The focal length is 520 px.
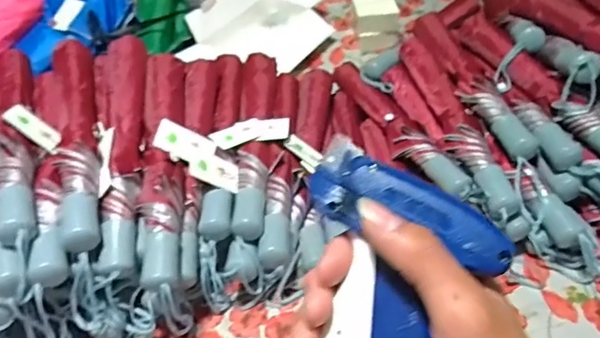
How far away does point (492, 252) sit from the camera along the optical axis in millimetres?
236

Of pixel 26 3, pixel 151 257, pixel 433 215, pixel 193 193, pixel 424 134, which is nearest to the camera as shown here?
pixel 433 215

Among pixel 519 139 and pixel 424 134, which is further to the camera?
pixel 424 134

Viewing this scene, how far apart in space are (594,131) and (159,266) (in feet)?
1.75

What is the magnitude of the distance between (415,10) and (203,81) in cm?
52.3

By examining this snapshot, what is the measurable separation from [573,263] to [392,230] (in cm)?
48.1

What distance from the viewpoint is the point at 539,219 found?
61.9cm

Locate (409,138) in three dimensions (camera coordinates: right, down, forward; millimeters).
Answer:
(151, -42, 708)

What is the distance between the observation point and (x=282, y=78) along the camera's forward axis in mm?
820

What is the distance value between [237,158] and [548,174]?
394mm

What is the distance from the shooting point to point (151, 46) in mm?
994

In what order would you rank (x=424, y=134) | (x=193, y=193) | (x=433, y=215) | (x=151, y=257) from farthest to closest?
(x=424, y=134)
(x=193, y=193)
(x=151, y=257)
(x=433, y=215)

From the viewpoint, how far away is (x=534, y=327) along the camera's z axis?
576 mm

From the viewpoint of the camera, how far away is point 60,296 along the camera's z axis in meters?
0.57

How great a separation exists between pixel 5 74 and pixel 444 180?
0.59 metres

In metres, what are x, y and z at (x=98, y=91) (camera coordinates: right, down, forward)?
(-0.274, -0.105, 0.707)

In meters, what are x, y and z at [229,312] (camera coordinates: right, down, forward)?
(-0.085, 0.175, 0.632)

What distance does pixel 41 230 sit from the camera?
0.55 metres

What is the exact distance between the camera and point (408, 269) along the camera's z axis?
9.02 inches

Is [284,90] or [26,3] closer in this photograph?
[284,90]

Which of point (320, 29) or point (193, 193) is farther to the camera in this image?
point (320, 29)

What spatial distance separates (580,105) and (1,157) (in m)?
0.68

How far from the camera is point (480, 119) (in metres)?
0.68
